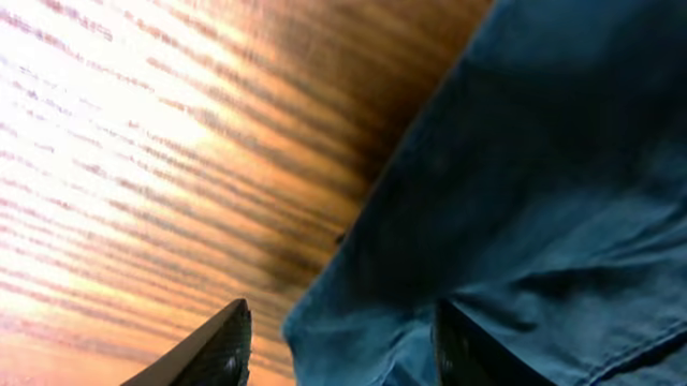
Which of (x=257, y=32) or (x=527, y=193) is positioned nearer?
(x=257, y=32)

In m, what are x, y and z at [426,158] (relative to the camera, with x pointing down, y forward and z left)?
(-0.008, 0.082, -0.019)

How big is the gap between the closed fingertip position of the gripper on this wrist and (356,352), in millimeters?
30

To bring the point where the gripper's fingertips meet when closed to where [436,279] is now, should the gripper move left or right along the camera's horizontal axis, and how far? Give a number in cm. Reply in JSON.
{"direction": "right", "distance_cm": 2.8}

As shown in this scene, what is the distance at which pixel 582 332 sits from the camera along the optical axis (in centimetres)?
12.1

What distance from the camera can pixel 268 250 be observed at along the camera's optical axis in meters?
0.098

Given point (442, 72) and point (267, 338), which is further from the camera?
point (267, 338)

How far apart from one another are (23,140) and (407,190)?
3.43 inches

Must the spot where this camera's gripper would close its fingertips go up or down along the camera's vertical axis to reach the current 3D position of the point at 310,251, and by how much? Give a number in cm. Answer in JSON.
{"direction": "up", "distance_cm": 1.8}

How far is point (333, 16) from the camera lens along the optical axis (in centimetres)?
6.5

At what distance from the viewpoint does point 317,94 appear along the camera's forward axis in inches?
2.87

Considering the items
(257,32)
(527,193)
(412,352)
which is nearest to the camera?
(257,32)

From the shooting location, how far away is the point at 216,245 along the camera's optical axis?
96mm

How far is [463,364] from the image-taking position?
0.072 metres

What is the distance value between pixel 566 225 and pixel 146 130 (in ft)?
0.350

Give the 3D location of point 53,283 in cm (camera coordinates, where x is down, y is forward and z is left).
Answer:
(2.6, 10.1, 8.6)

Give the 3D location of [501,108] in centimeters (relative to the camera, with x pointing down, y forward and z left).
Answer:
(-1.9, 7.5, -3.4)

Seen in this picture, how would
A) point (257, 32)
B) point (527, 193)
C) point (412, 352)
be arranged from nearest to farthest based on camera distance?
point (257, 32)
point (527, 193)
point (412, 352)

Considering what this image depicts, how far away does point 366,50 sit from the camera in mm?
68

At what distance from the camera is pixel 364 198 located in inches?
3.49

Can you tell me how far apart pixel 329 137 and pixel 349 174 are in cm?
1.1

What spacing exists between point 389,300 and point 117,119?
0.276 feet

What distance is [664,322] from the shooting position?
0.120 m

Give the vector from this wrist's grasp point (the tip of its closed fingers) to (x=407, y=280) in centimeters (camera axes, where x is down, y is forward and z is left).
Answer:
(-0.9, 0.6, -1.9)

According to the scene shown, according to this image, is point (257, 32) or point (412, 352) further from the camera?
point (412, 352)

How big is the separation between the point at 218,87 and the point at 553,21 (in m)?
0.066

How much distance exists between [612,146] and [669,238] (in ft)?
0.132
